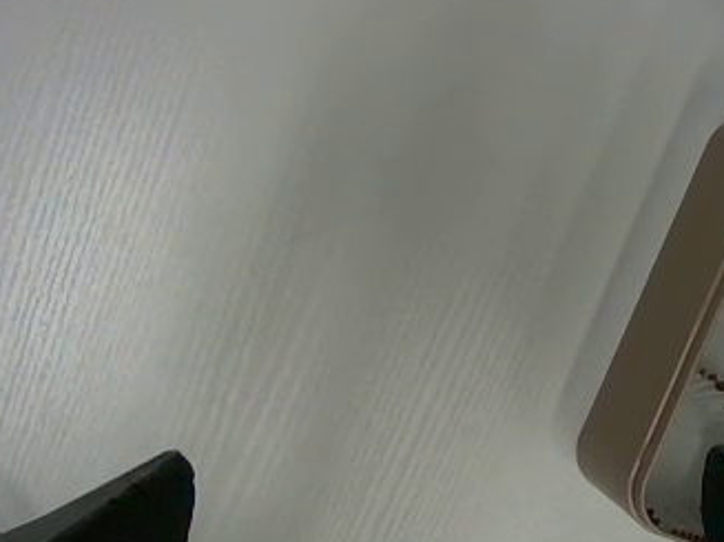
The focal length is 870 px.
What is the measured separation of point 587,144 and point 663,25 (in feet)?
0.20

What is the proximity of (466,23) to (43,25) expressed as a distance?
0.522ft

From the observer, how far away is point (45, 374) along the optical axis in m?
0.35

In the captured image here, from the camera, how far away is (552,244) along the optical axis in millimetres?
375

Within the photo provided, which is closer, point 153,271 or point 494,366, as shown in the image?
point 153,271

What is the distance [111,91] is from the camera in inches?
13.37

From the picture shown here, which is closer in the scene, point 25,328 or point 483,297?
point 25,328

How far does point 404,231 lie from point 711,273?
126 mm

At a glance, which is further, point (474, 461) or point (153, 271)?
point (474, 461)

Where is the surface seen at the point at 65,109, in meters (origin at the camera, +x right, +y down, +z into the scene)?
(-0.109, -0.059, 0.338)

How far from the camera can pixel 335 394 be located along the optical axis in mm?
367

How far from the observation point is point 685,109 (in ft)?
1.24

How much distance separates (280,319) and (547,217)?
12.2cm

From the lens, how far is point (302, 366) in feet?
1.19

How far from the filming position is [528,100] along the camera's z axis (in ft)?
1.20

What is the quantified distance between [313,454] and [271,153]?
4.96 inches

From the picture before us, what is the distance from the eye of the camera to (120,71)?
33.9cm

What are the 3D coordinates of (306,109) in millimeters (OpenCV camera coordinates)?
(-21, -63, 352)

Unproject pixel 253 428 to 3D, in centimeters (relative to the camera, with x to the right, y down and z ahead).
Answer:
(-4.5, 6.6, 36.3)

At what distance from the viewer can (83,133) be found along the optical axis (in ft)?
1.11

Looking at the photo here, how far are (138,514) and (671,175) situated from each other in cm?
31.6
